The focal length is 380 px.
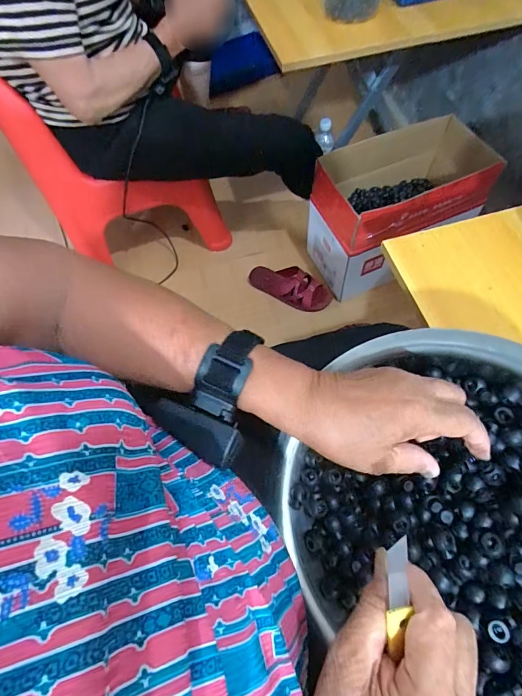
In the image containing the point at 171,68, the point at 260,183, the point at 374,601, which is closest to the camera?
the point at 374,601

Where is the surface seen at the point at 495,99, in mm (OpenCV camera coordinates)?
(606, -644, 914)

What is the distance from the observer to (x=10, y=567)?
147 millimetres

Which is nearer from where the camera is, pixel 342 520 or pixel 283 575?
pixel 283 575

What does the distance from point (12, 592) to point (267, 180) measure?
115.0 cm

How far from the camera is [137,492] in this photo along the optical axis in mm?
204

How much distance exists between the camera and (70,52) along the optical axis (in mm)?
589

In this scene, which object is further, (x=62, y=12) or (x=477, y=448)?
(x=62, y=12)

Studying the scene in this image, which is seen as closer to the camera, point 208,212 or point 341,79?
point 208,212

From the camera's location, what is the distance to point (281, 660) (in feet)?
0.77

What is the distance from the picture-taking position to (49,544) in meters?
0.16

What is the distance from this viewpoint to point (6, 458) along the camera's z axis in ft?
0.54

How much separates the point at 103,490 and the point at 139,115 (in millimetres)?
773

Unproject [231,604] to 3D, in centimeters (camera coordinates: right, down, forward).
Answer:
(-1.6, 14.6, 22.3)

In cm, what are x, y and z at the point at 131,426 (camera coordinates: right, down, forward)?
(-7.3, 4.4, 21.8)

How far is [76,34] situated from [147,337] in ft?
2.04

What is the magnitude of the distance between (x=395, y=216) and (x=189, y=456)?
683 millimetres

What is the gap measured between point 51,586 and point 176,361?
15.2 centimetres

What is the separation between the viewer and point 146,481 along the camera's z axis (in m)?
0.21

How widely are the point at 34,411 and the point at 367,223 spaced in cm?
72.9

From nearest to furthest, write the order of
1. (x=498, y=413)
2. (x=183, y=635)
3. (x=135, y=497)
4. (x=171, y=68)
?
(x=183, y=635), (x=135, y=497), (x=498, y=413), (x=171, y=68)

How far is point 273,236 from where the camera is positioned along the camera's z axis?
3.655ft

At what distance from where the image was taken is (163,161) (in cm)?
83.0
